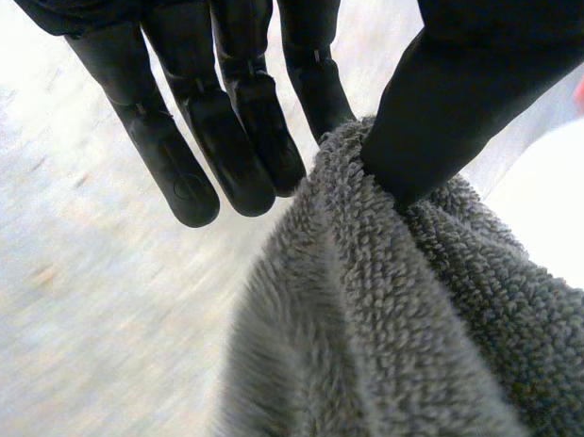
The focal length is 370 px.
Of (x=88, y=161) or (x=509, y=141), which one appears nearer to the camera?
(x=88, y=161)

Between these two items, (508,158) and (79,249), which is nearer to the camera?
(79,249)

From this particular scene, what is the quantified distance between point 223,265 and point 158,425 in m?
0.236

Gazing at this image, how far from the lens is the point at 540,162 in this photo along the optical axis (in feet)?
2.394

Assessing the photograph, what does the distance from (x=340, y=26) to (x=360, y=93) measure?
14.9 centimetres

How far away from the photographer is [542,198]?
59.8 centimetres

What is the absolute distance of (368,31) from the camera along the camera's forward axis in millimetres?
774

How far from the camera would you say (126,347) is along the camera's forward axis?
51.2 cm

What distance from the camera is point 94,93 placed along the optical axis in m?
0.569

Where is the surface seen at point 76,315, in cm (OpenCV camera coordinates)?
(-29.2, 13.2, 50.1)

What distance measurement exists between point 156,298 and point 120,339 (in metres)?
0.071

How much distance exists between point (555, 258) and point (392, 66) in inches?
20.10

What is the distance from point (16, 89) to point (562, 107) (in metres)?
1.163

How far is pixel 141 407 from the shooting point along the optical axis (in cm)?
50.3

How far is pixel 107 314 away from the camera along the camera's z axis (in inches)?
20.20

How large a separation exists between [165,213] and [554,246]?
539 mm

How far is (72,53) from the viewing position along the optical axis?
0.574 m

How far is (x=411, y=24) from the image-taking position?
2.692 feet

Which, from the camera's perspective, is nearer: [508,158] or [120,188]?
[120,188]

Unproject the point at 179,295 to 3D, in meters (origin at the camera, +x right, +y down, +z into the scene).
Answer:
(-0.166, 0.114, 0.548)

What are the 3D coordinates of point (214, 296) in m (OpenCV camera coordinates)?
(-0.117, 0.119, 0.564)
